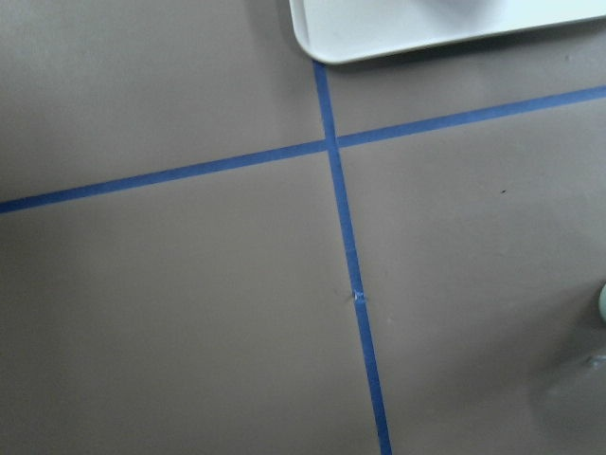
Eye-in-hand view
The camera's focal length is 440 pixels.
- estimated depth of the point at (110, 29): 385 millimeters
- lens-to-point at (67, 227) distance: 396 millimeters
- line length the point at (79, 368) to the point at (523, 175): 430 millimeters
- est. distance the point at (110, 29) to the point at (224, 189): 172 millimeters
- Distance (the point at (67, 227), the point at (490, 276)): 376 millimeters
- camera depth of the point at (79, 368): 402 millimeters
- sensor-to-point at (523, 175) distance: 375 millimeters
